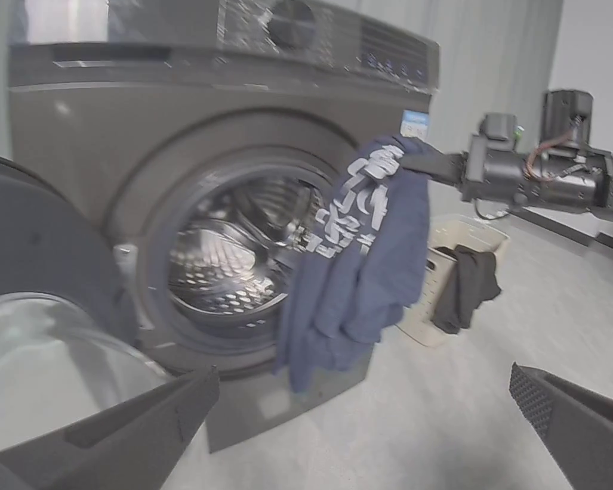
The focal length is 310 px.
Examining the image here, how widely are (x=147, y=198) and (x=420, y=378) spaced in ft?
2.773

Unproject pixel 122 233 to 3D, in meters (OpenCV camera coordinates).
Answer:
(-0.216, -0.010, 0.343)

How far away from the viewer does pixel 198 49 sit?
0.276m

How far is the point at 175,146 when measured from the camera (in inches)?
12.95

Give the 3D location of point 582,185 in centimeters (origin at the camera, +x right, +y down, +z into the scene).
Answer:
(27.5, -5.5, 23.2)

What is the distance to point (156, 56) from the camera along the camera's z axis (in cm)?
26.6

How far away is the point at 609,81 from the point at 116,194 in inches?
108.79

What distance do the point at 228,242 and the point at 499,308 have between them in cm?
111.1

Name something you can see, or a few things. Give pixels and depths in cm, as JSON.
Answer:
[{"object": "dark garment", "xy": [467, 290], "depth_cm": 75.9}]

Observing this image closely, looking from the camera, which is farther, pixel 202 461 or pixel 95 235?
pixel 202 461

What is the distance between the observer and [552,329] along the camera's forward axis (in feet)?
3.329

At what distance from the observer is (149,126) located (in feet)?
0.981

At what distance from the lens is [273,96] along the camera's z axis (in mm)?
344

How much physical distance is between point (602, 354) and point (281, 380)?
124.2 centimetres

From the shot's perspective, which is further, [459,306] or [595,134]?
[595,134]

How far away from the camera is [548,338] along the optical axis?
970 mm

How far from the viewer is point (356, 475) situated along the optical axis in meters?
0.593

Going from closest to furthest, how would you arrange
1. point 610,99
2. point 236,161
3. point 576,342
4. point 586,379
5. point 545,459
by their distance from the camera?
point 236,161, point 545,459, point 586,379, point 576,342, point 610,99
